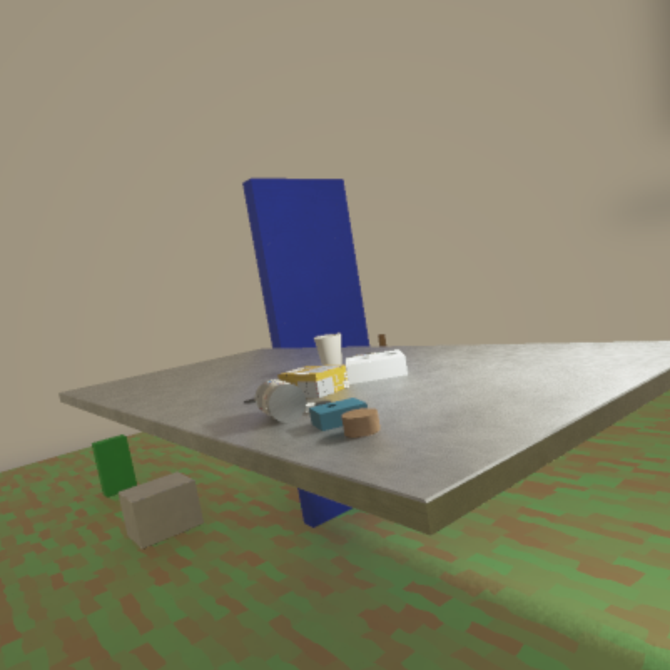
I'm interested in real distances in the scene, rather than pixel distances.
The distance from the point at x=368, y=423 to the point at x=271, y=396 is 177 millimeters.
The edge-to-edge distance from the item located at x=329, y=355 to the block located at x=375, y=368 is 71 millimeters.
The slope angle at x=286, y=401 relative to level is 90 degrees.
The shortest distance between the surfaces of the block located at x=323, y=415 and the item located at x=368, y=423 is 26 millimeters.
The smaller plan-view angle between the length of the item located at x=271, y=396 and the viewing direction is 22 degrees.
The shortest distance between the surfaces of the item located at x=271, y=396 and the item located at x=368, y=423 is 120 millimeters.
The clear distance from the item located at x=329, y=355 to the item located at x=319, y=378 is 128 millimeters.
